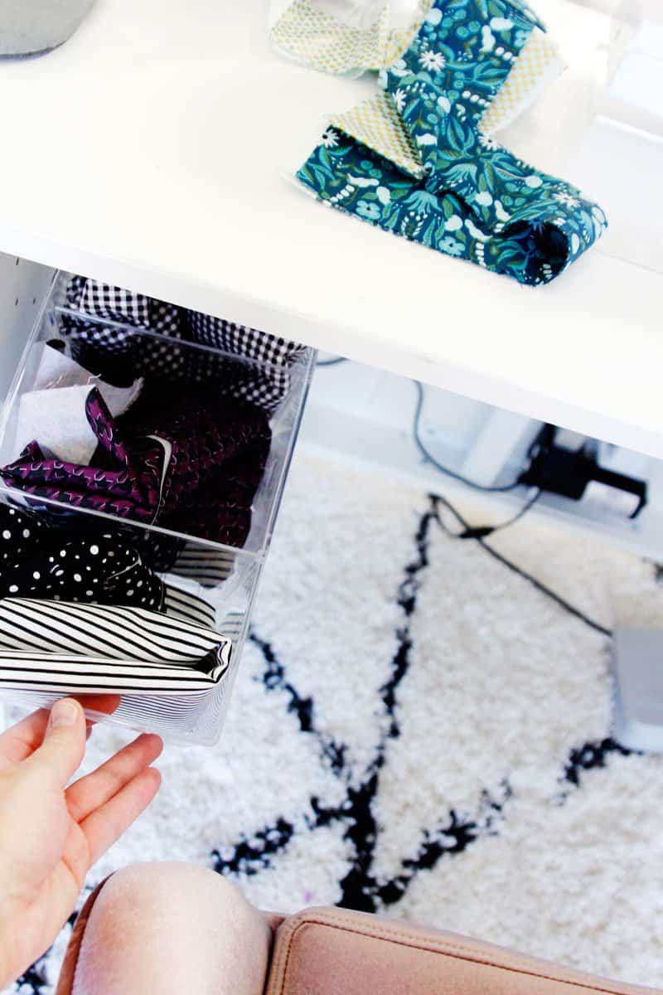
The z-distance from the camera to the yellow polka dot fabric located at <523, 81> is one hundred three centimetres.
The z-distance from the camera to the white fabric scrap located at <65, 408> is one hundred four centimetres.
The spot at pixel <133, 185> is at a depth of ninety-four centimetres.
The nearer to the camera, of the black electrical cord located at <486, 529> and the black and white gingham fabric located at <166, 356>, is the black and white gingham fabric.
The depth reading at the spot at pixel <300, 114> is one hundred two centimetres.
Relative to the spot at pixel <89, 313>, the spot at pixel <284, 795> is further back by twenty-nine centimetres.
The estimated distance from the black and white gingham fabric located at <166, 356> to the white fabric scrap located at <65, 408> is fourteen centimetres.
